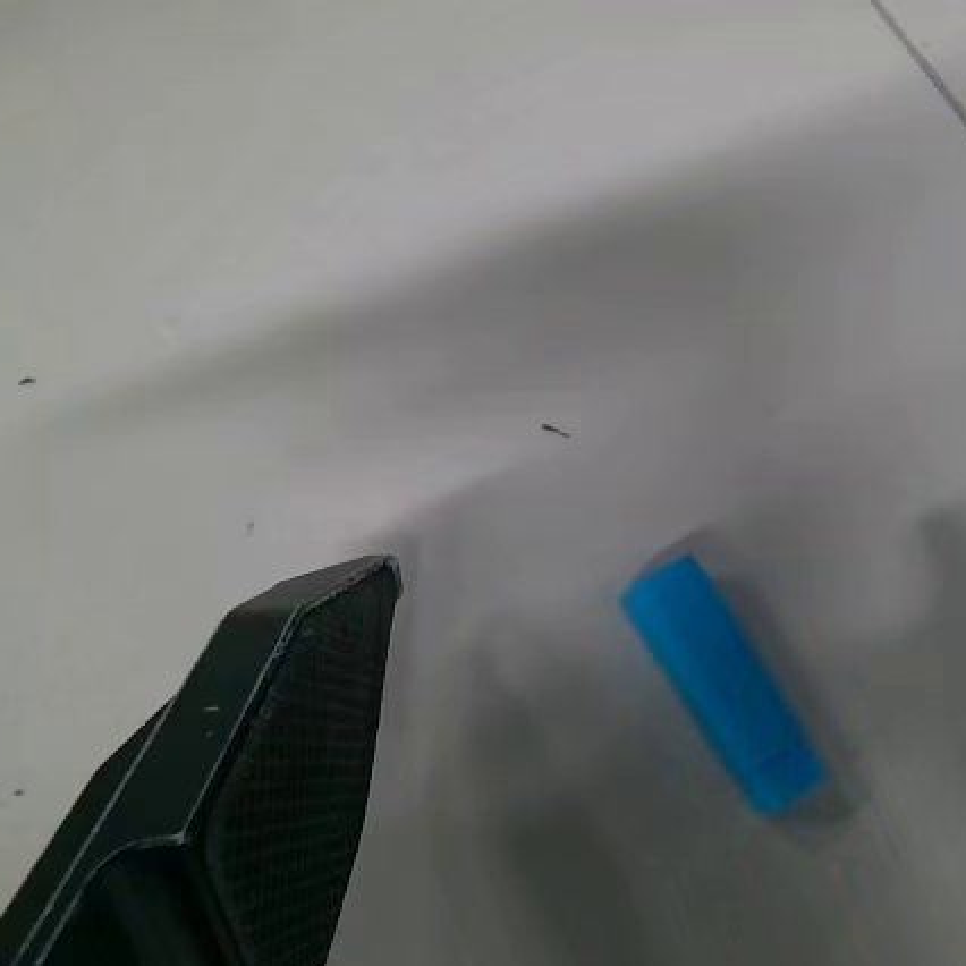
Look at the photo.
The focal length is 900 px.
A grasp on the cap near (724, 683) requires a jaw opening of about 0.5 inches.
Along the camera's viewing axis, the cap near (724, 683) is 4.4 inches out.
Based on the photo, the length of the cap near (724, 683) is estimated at 1.4 inches.
